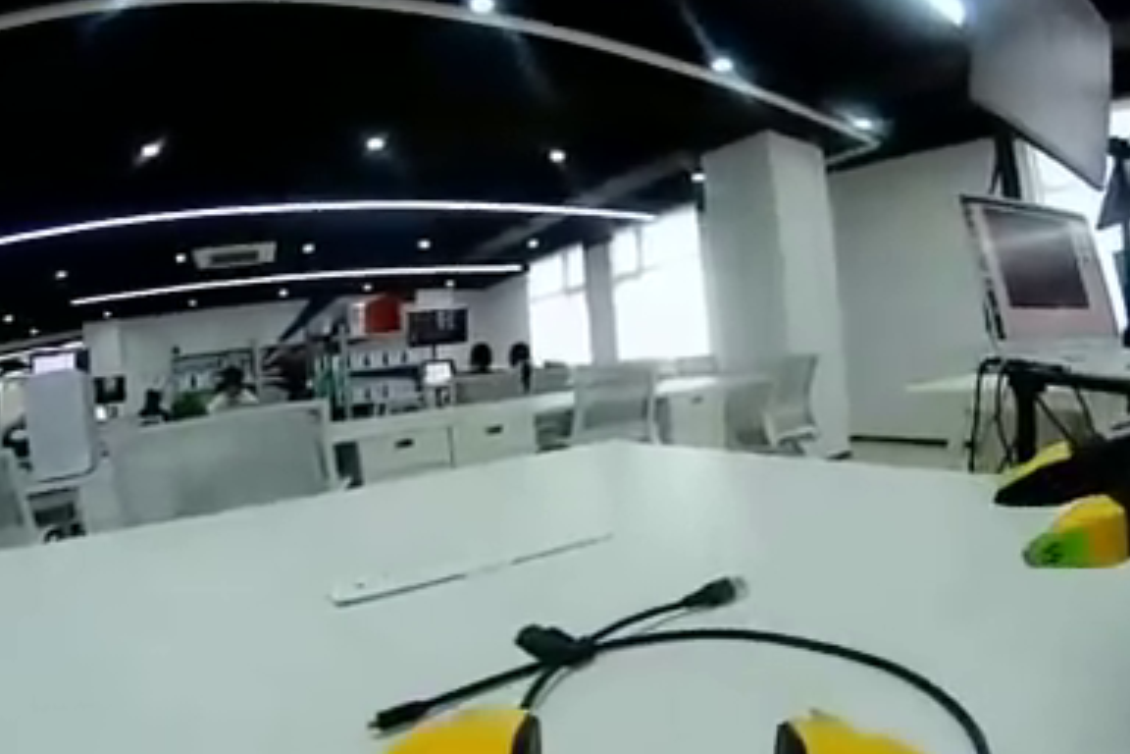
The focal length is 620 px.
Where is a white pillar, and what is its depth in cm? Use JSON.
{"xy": [766, 228], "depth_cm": 477.8}
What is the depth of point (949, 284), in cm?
518.8
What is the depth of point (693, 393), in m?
3.51
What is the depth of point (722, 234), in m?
5.17
